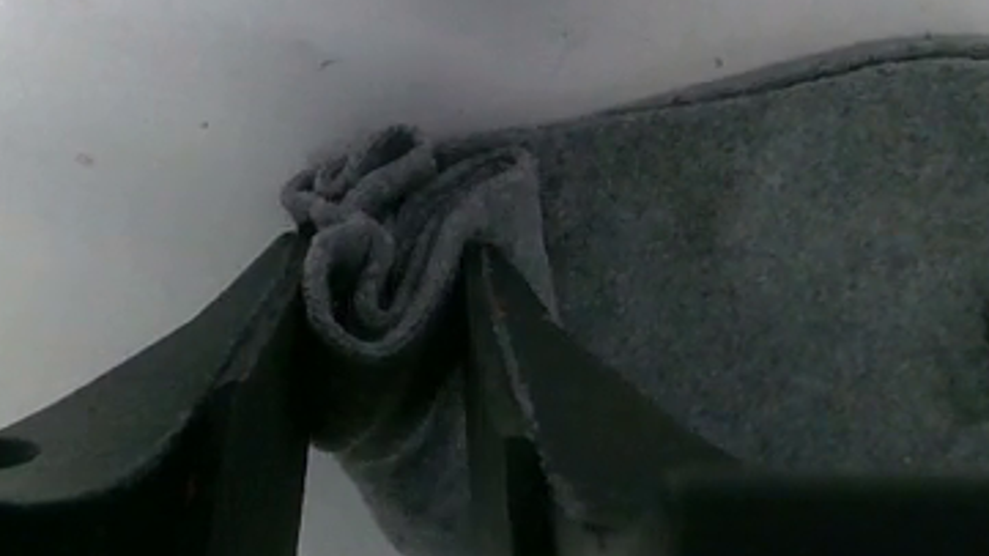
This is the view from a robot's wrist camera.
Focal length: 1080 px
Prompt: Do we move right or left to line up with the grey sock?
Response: right

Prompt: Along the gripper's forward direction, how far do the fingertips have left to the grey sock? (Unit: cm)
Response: 1.6 centimeters

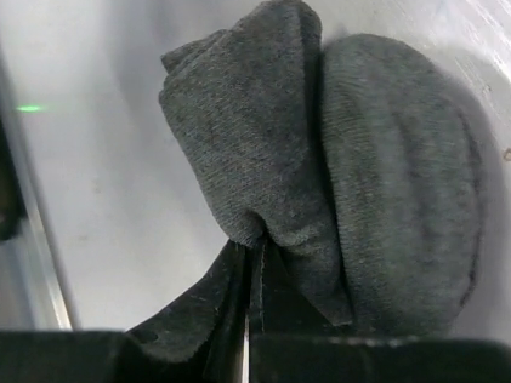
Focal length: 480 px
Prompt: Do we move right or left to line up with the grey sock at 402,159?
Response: right

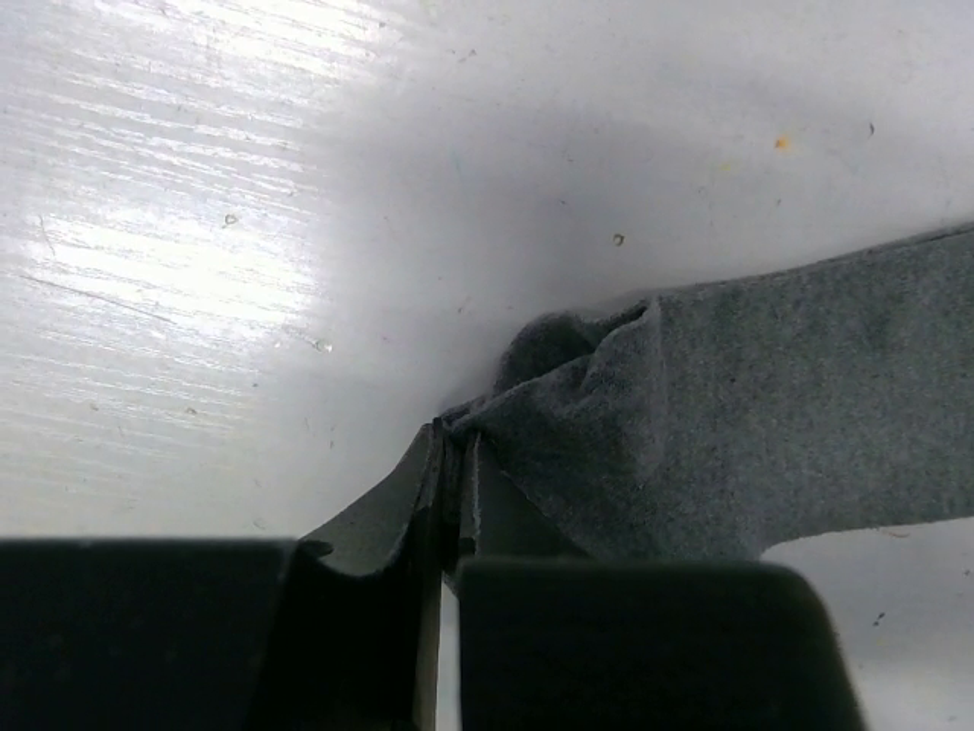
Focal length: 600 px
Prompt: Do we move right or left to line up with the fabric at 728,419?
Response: right

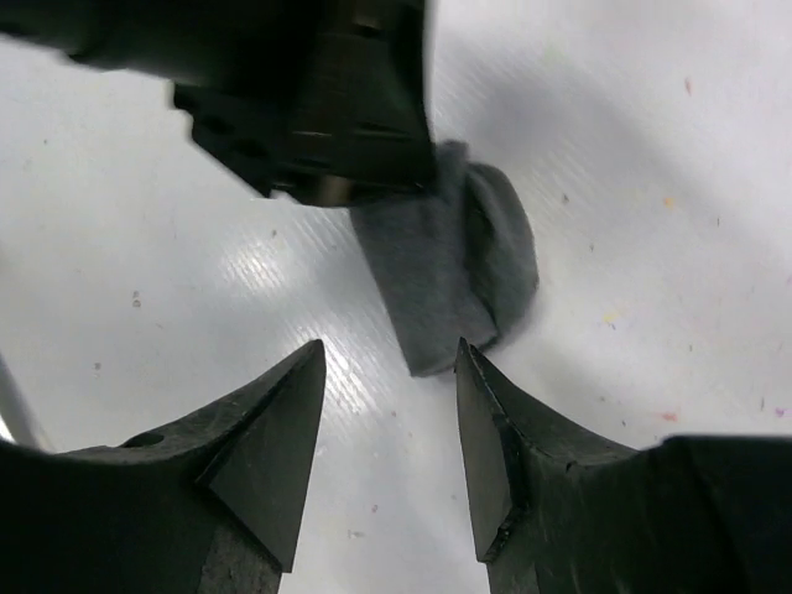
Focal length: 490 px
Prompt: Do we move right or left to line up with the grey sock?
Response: right

